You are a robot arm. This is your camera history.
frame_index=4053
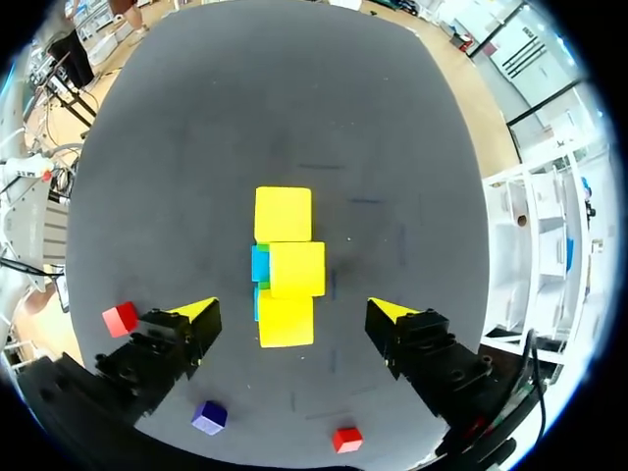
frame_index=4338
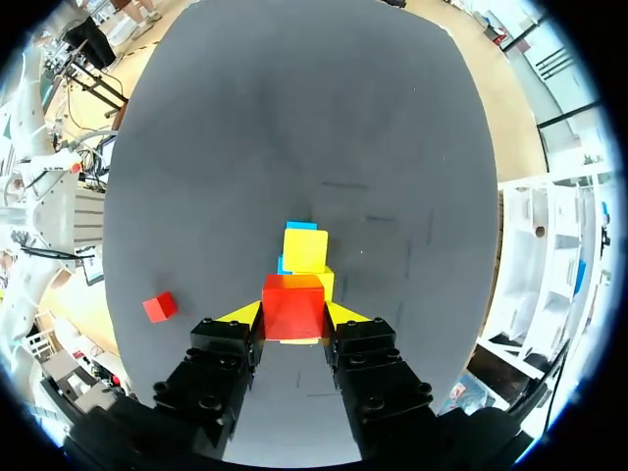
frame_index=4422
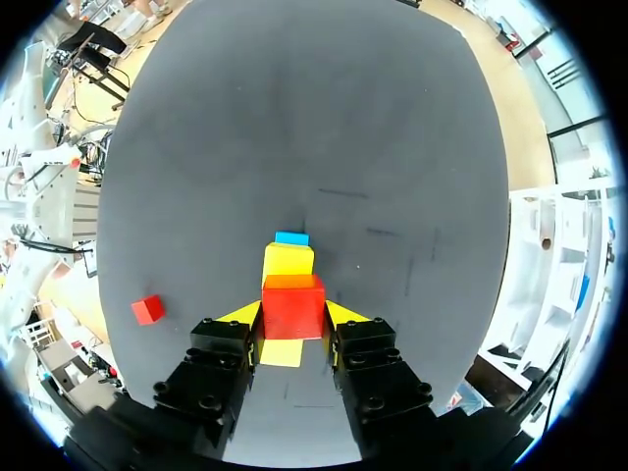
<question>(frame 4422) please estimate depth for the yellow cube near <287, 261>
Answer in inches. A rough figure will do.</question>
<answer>5 inches</answer>
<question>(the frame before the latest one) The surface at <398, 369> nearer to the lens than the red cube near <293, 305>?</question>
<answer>yes</answer>
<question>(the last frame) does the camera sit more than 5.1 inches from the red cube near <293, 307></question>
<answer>no</answer>
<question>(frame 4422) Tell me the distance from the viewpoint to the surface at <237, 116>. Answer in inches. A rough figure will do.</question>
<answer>8 inches</answer>
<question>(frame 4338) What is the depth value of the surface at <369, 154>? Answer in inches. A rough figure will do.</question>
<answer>9 inches</answer>
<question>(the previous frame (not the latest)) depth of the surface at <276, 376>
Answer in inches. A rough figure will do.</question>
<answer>9 inches</answer>
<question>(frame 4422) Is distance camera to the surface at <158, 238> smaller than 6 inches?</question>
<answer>no</answer>
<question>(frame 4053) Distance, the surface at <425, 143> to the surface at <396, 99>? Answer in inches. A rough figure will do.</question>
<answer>3 inches</answer>
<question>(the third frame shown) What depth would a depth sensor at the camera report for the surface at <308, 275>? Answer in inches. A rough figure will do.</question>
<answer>5 inches</answer>
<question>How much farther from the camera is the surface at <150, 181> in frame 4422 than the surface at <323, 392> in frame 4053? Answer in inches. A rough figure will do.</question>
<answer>1 inch</answer>
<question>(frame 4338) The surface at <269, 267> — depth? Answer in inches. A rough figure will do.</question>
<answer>9 inches</answer>
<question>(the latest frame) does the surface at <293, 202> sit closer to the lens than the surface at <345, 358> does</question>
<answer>no</answer>
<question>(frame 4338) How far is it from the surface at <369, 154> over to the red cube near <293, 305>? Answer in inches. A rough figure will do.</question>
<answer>8 inches</answer>
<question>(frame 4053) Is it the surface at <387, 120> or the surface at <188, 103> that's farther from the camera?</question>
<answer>the surface at <387, 120></answer>
